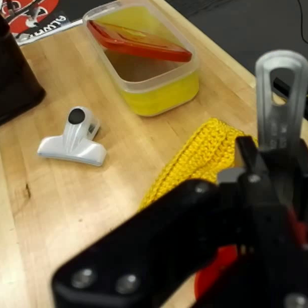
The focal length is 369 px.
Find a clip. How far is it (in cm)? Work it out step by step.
Location: (76, 139)
Edge pixels: (70, 160), (79, 106)
Size in the image = sqrt((79 - 70)^2 + (160 - 106)^2) = 55 px
Physical size: about 6.8 cm
Distance from the camera = focal length * physical size / size in the image = 369 * 6.8 / 55 = 45.6 cm
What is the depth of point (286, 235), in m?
0.092
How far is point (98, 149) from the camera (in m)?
0.452
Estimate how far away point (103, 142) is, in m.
0.486
